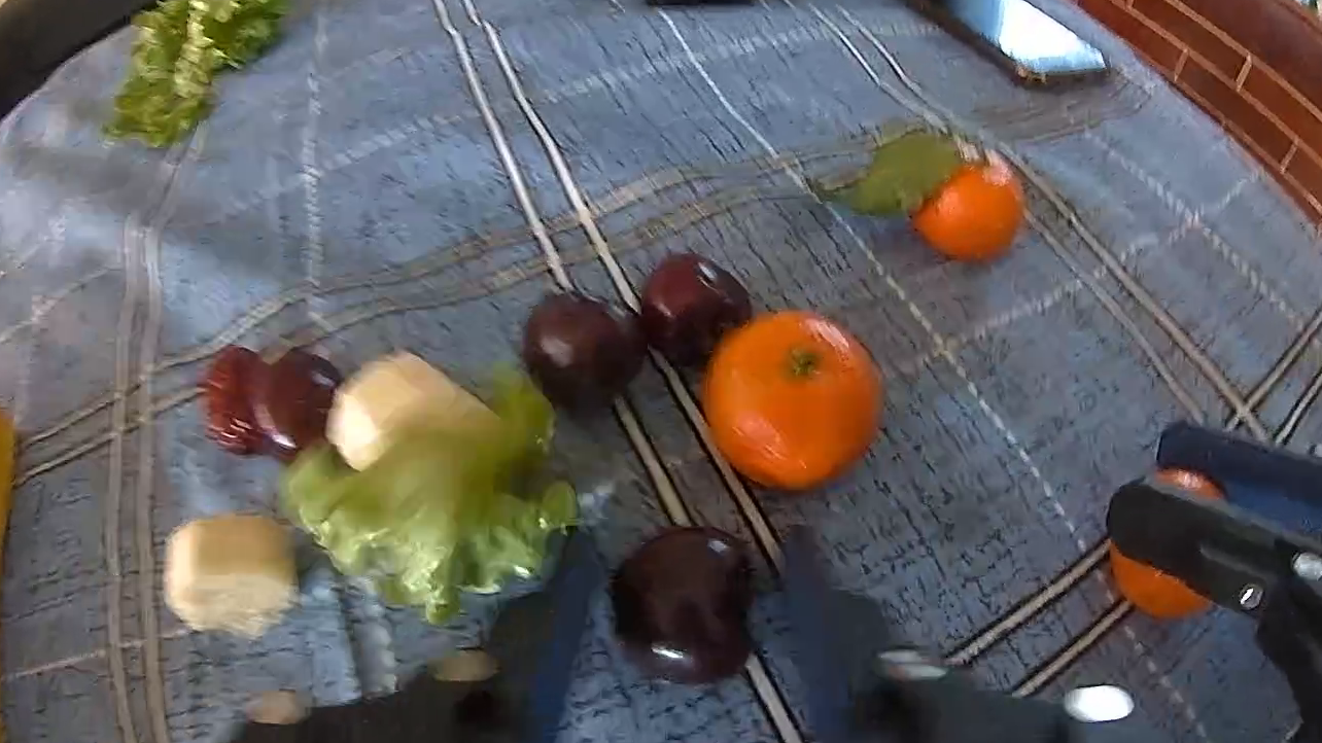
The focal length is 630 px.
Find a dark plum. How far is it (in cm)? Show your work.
Position in the image: (685, 605)
Edges: (611, 605), (753, 605)
Size in pixels = 753 − 611 = 142 px
True size ≈ 2.6 cm
Distance from the camera = focal length × true size / size in pixels = 630 × 2.6 / 142 = 11.5 cm
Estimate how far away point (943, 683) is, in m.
0.073
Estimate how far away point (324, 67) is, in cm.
25.2
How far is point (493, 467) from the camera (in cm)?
11.5
